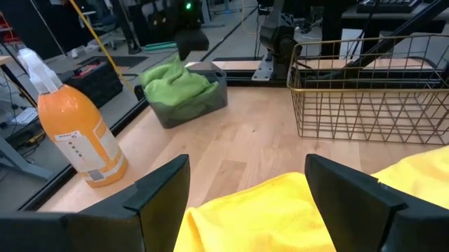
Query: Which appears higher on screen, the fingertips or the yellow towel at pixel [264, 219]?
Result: The fingertips are higher in the photo.
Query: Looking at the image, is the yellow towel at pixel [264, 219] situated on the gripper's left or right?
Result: Hmm, right.
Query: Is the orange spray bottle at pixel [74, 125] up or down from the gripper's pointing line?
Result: For pointing at the orange spray bottle at pixel [74, 125], the required vertical shift in gripper coordinates is down.
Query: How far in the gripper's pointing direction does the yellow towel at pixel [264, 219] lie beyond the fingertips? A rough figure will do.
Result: The yellow towel at pixel [264, 219] is 15 centimetres ahead.
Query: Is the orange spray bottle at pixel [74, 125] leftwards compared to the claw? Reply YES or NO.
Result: YES
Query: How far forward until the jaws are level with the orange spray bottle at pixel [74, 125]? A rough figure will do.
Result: 24 centimetres in the pointing direction.
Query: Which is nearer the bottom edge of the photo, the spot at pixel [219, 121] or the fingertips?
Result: The fingertips are closer to the bottom edge than the spot at pixel [219, 121].
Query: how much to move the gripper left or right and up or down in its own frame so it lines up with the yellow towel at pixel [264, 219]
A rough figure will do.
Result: The alignment correction needed for the yellow towel at pixel [264, 219] in the gripper's frame is 4 centimetres to the right and 17 centimetres down.
